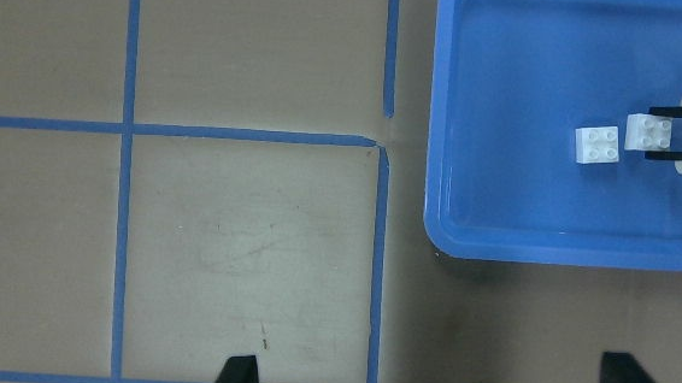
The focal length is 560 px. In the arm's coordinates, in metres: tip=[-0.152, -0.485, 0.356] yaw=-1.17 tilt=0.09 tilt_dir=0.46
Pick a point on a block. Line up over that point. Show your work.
Block: at (595, 142)
Where the gripper would land: (404, 214)
Offset right in the image ≈ 0.171 m
Offset up in the image ≈ 0.065 m
Image right, in the arm's axes = (cos(yaw), sin(yaw)) = (cos(-1.17), sin(-1.17)) = (0.390, -0.921)
Image up, in the arm's axes = (-sin(yaw), cos(yaw)) = (0.921, 0.390)
Move = offset right × image right + offset up × image up = 0.171 × (0.390, -0.921) + 0.065 × (0.921, 0.390) = (0.127, -0.132) m
Goal = tip + move = (-0.152, -0.485) + (0.127, -0.132) = (-0.025, -0.617) m
Length of the move = √(0.127² + (-0.132)²) = 0.183 m
Lined up already (within 0.02 m)? 0.183 ≥ 0.02, so no
